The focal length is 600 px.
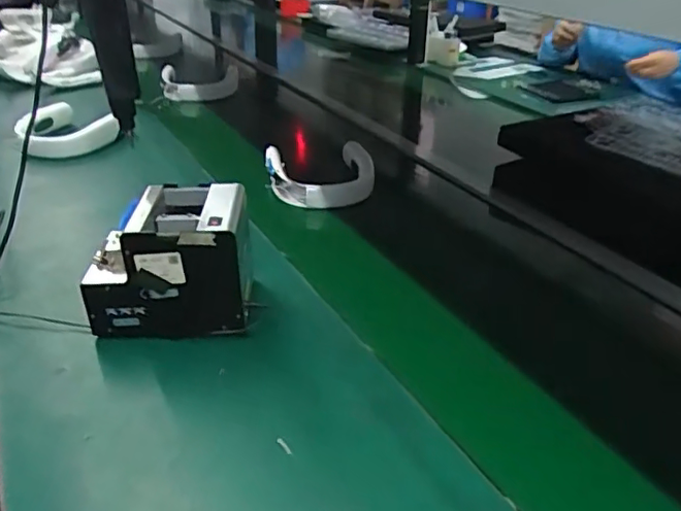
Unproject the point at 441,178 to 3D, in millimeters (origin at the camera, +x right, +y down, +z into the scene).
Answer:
(204, -156, 1222)

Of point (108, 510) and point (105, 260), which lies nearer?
point (108, 510)

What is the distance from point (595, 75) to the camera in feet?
5.89

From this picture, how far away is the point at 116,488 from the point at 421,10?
1.75 metres

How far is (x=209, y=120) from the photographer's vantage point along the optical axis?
1474 millimetres

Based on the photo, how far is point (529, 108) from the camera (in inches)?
64.51

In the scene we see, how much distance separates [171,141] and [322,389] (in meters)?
0.82

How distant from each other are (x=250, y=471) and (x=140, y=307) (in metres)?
0.25

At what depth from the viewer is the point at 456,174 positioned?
123.8cm

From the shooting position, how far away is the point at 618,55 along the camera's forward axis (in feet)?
5.29

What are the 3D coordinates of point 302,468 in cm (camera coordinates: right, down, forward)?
(-3.6, 20.3, 57.4)

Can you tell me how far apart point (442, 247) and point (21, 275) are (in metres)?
0.84

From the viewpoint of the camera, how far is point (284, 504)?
54.2 cm

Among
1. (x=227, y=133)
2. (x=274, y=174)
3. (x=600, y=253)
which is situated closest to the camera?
(x=600, y=253)

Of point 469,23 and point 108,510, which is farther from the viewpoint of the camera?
point 469,23

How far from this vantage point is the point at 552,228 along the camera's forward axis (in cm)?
103.8

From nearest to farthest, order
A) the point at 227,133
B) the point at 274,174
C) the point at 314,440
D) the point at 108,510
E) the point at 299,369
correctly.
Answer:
the point at 108,510
the point at 314,440
the point at 299,369
the point at 274,174
the point at 227,133

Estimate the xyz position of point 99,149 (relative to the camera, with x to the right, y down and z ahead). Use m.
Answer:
(-0.498, -0.219, 1.244)

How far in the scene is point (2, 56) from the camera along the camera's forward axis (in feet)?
5.77

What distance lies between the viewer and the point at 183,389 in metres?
0.65

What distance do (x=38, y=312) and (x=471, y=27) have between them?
5.590 feet

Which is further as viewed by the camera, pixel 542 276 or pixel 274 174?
pixel 542 276

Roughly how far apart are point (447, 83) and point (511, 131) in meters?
0.77
